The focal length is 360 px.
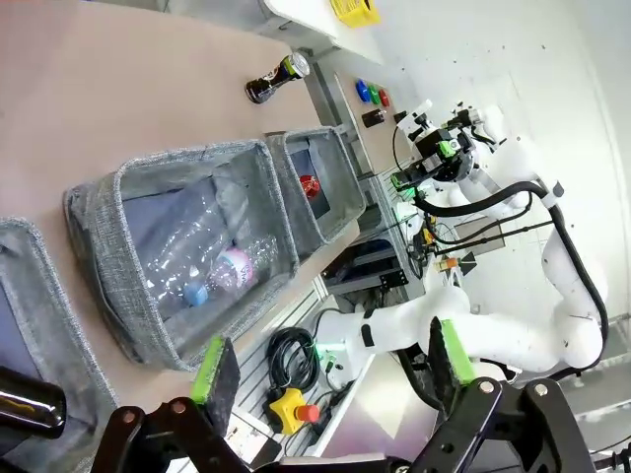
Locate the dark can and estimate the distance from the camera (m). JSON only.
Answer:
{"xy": [275, 80], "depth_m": 0.667}

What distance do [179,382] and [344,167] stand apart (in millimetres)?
634

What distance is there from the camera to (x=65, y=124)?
342 millimetres

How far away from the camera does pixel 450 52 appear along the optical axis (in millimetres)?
2788

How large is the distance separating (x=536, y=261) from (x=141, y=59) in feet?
11.309

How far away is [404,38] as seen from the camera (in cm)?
291.3

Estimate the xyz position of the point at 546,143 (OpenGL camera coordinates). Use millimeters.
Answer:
(2086, 892, -2696)

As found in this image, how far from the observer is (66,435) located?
0.257 meters

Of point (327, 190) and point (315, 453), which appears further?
point (327, 190)

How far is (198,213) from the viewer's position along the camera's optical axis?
50.4 cm

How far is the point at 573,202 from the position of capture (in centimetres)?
274.9

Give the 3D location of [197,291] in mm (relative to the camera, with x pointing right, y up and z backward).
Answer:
(-157, -65, -454)

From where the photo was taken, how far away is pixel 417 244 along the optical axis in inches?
78.81

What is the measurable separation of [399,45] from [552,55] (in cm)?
144.7

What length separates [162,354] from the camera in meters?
0.320

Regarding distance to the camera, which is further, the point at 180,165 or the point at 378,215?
the point at 378,215

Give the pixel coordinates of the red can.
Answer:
(309, 184)

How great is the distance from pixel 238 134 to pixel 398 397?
2.956 ft

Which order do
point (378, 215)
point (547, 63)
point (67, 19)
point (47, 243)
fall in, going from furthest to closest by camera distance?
point (547, 63), point (378, 215), point (67, 19), point (47, 243)
